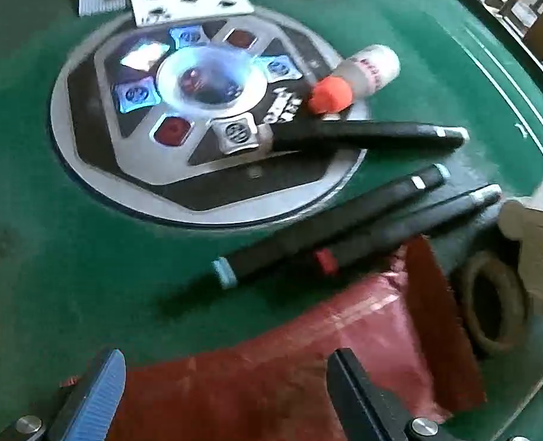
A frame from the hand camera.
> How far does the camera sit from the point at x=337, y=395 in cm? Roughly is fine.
10 cm
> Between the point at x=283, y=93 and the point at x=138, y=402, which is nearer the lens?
the point at x=138, y=402
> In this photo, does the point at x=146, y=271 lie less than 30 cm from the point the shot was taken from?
yep
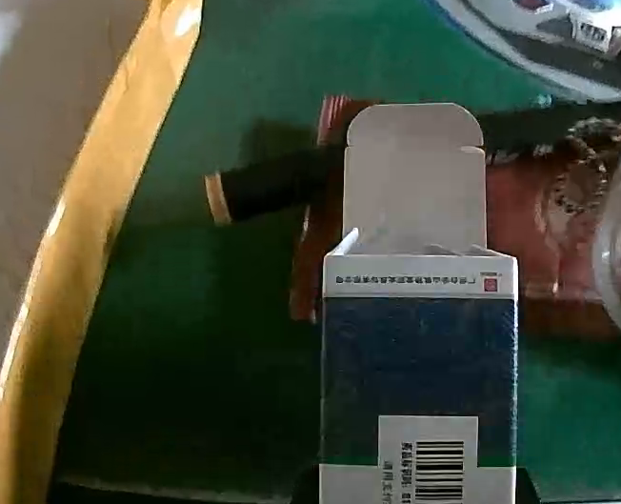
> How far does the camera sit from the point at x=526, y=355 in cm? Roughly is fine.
18 cm
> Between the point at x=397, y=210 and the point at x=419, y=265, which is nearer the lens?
the point at x=419, y=265
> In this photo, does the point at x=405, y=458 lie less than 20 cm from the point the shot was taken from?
yep
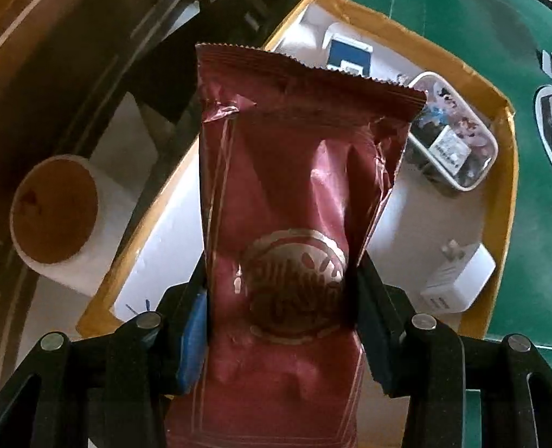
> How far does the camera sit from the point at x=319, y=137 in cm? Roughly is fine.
11 cm
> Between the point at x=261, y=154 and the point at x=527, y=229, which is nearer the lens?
the point at x=261, y=154
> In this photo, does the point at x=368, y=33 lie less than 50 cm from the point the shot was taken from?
yep
